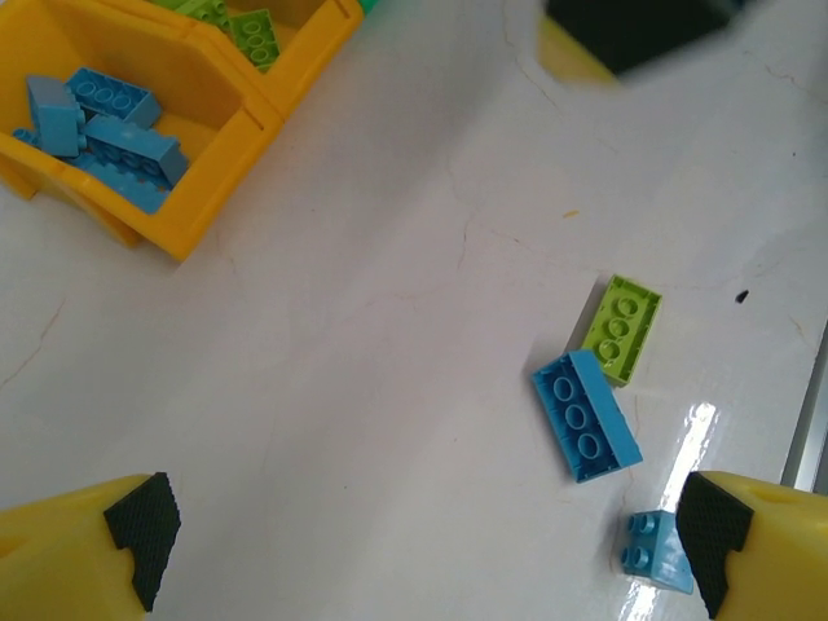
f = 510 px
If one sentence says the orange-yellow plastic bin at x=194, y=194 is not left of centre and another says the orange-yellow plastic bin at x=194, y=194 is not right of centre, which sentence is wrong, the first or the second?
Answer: the first
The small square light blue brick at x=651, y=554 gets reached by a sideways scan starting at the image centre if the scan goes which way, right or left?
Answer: right
